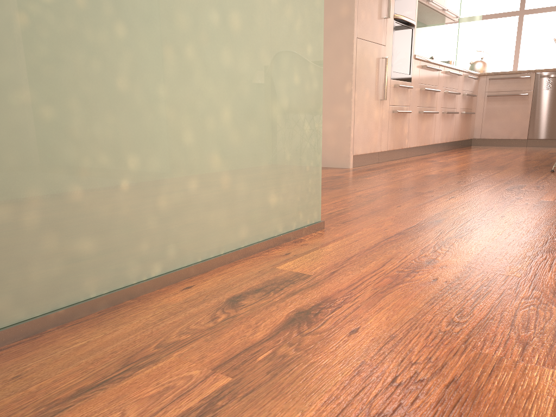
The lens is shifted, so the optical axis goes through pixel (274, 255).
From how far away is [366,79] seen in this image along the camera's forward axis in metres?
3.56

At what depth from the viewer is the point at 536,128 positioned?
582cm

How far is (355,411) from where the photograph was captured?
0.59 meters

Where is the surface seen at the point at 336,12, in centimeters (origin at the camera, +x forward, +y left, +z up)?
(335, -43, 169)

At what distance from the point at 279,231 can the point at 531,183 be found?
1909 millimetres

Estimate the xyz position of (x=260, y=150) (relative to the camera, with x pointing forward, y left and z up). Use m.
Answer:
(1.27, 0.04, 0.28)

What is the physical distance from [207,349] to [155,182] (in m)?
0.41

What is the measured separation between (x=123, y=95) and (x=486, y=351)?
2.56 feet

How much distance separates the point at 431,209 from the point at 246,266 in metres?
1.02

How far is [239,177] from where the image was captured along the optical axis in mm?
1216

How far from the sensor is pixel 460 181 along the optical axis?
278 cm

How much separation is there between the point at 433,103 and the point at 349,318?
14.8 feet

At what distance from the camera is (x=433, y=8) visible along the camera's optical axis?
17.6ft

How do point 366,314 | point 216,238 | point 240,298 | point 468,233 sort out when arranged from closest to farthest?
point 366,314, point 240,298, point 216,238, point 468,233

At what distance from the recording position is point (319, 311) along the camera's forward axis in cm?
91

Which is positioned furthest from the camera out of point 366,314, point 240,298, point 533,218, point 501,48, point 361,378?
point 501,48

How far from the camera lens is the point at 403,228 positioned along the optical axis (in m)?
1.59

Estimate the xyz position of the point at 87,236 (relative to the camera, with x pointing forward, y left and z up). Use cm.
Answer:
(89, 35, 3)

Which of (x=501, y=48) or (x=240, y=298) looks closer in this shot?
(x=240, y=298)

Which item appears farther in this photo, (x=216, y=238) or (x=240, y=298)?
(x=216, y=238)

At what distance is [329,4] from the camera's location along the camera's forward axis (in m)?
3.36

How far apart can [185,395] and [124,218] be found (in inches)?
17.5

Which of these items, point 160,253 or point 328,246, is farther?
point 328,246
